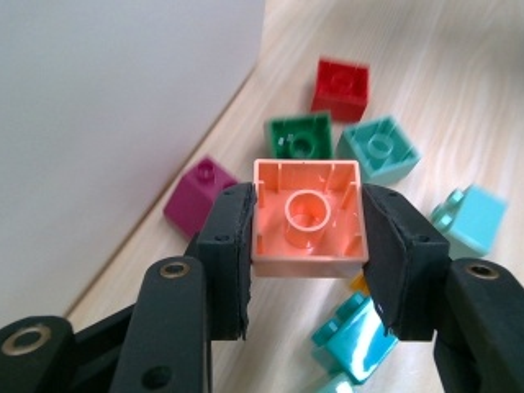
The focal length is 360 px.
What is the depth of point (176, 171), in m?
0.19
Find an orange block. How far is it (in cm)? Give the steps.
Pixel: (325, 244)
Edges: (310, 161), (310, 275)
Size in the image = 275 - 161 = 114 px
True size ≈ 3.4 cm
Depth = focal length * true size / size in the image = 360 * 3.4 / 114 = 10.7 cm
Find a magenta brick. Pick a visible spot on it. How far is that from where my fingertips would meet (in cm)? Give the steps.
Where the fingertips would meet: at (308, 220), depth ≈ 11.4 cm
Magenta brick: at (207, 179), depth ≈ 16.2 cm
Forward = object depth - fingertip depth = 16.2 - 11.4 = 4.8 cm
Right of the fingertips ≈ -4.2 cm
Down from the fingertips ≈ -1.6 cm
Straight-line distance = sqrt(forward^2 + right^2 + down^2) = sqrt(4.8^2 + (-4.2)^2 + (-1.6)^2) = 6.6 cm
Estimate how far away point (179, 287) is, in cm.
6.5
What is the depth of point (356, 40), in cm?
26.7
